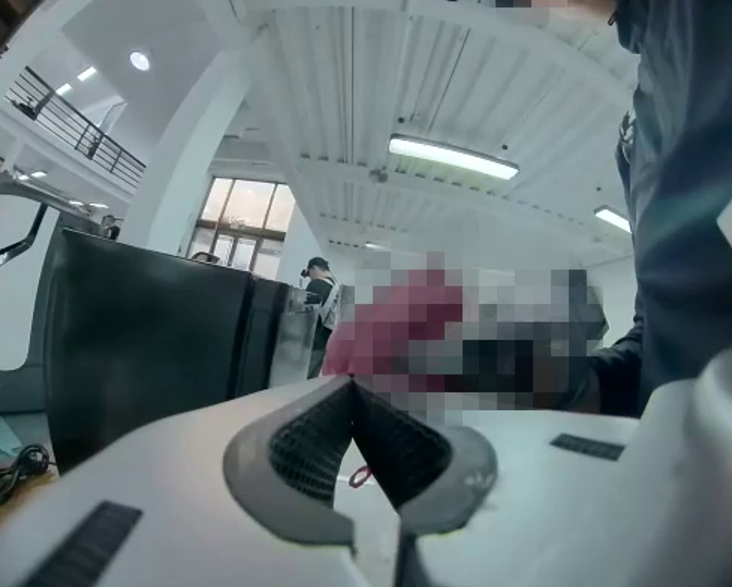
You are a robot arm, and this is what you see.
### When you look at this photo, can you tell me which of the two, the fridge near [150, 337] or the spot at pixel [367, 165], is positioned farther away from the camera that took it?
the spot at pixel [367, 165]

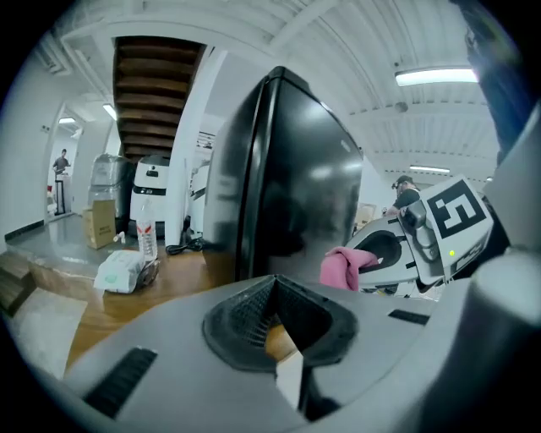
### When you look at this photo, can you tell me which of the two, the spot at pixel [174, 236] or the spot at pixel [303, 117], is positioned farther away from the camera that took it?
the spot at pixel [174, 236]

